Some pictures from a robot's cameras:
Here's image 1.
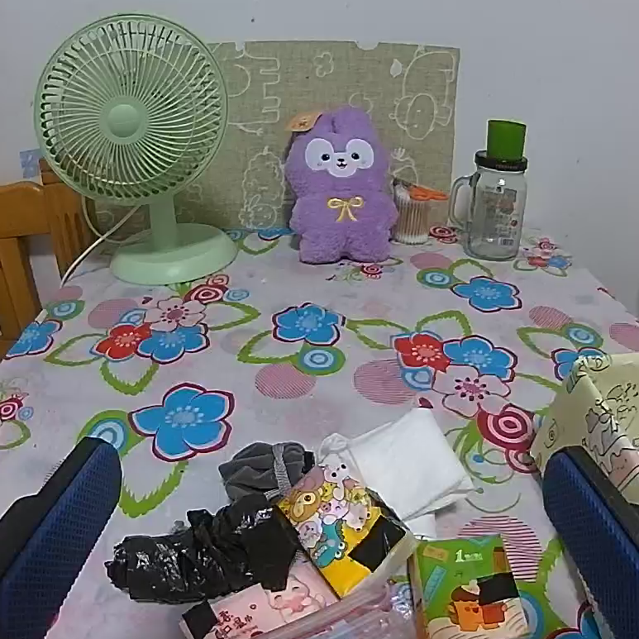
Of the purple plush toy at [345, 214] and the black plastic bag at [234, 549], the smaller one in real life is the black plastic bag.
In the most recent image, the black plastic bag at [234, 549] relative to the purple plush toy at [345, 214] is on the left.
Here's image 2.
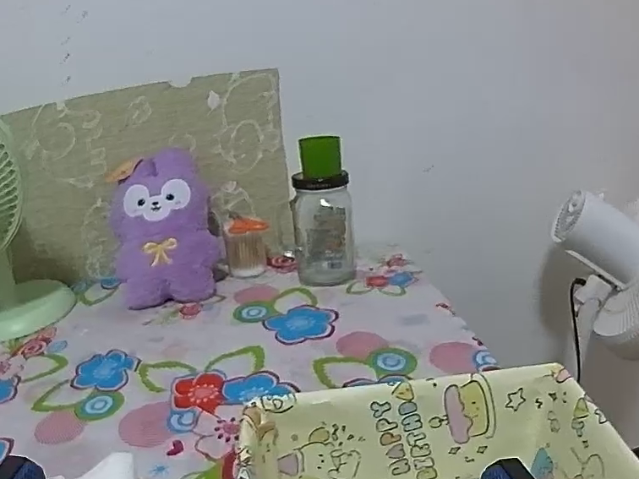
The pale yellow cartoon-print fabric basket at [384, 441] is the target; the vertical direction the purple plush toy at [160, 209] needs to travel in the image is down.
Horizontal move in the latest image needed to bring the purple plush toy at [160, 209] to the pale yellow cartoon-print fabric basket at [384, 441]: right.
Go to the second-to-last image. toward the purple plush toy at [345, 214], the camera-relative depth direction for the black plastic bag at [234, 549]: farther
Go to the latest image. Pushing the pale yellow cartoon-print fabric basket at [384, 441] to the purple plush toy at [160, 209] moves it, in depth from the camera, farther
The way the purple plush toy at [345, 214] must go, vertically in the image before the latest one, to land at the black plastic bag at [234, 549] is down.
